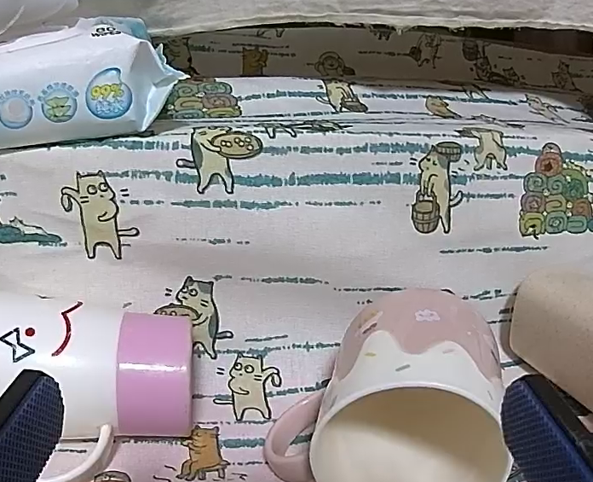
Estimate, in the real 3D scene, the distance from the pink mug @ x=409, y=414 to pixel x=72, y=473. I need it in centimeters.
15.5 centimeters
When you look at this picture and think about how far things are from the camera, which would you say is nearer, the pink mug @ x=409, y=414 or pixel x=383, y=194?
the pink mug @ x=409, y=414
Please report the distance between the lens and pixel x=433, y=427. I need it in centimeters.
20.0 centimeters
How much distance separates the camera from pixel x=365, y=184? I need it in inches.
12.0 inches
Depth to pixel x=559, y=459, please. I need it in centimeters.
8.2 centimeters
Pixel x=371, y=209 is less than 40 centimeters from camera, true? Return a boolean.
true
